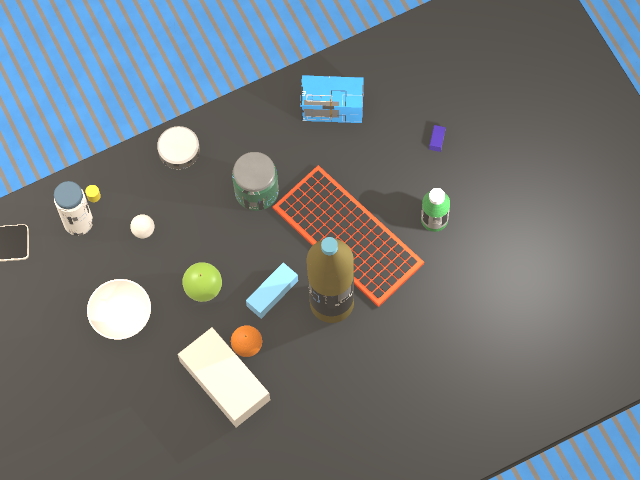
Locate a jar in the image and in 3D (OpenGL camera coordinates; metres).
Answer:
[255, 181], at (-0.128, 0.116, -3.625)

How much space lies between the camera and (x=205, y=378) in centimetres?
353.8

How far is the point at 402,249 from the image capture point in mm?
3662

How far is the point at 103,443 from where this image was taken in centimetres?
354.5

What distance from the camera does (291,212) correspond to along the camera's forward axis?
3.697m

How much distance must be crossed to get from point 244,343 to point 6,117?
1.287 metres

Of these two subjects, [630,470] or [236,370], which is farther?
[630,470]

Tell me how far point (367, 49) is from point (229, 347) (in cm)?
72.8

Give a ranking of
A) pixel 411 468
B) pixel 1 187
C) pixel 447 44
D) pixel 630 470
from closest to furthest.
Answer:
1. pixel 411 468
2. pixel 447 44
3. pixel 630 470
4. pixel 1 187

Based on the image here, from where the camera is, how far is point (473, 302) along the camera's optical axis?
11.928 feet

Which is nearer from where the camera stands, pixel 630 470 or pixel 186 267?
pixel 186 267

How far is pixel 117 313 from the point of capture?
3639mm

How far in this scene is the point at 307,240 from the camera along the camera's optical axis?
12.094 feet

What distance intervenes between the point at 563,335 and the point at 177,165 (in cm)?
85.0

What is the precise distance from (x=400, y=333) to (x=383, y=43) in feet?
2.112

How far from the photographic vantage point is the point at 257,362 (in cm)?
359.9

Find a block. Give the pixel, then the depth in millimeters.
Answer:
(437, 138), 3742 millimeters

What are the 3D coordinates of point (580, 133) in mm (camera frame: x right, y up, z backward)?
(535, 219, -3767)

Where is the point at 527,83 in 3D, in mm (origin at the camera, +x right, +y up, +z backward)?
(432, 325, -3811)
